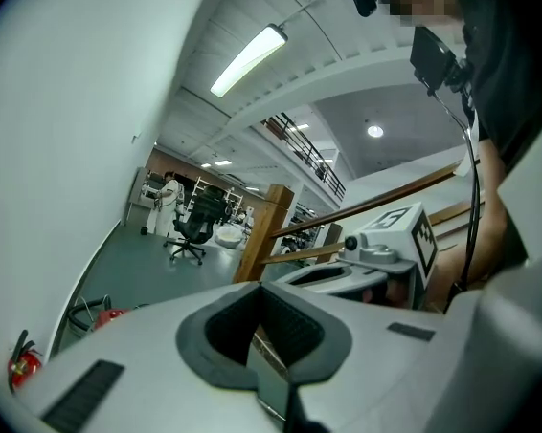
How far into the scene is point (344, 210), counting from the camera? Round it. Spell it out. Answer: seventy-seven centimetres
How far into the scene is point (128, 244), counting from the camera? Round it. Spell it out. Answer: one hundred forty-two centimetres
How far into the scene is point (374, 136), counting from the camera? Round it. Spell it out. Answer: three hundred eighty-nine centimetres
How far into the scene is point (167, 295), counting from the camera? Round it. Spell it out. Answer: one hundred six centimetres
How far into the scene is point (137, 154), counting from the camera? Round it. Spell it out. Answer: one hundred forty centimetres
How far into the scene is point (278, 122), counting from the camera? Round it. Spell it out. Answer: three hundred thirty-three centimetres
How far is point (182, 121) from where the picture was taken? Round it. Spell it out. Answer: two hundred eighty-eight centimetres
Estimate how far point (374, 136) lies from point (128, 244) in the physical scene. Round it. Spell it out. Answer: six hundred sixty-two centimetres
